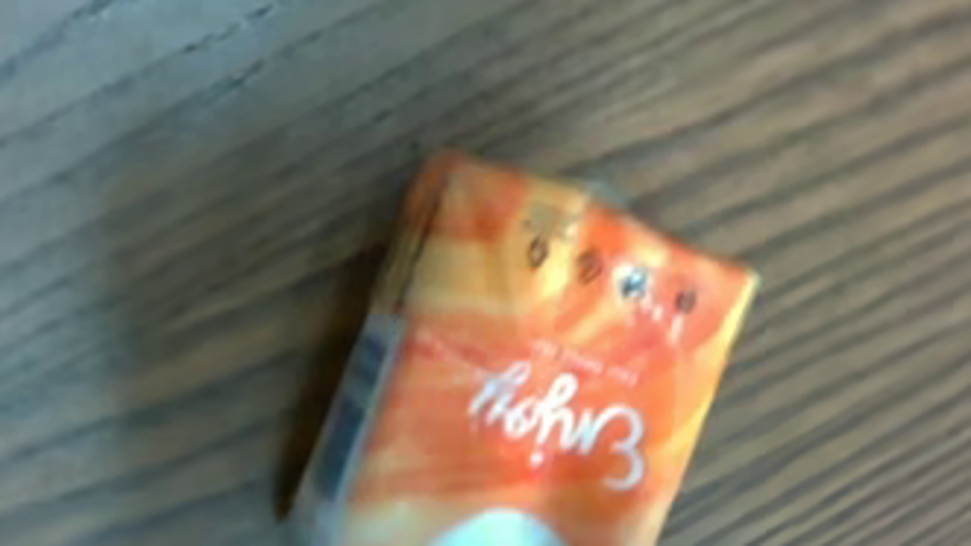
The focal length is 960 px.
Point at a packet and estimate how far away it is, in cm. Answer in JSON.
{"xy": [494, 474], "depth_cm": 14.3}
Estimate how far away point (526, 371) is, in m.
0.142
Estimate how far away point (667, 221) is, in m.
0.171
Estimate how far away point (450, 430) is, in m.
0.141
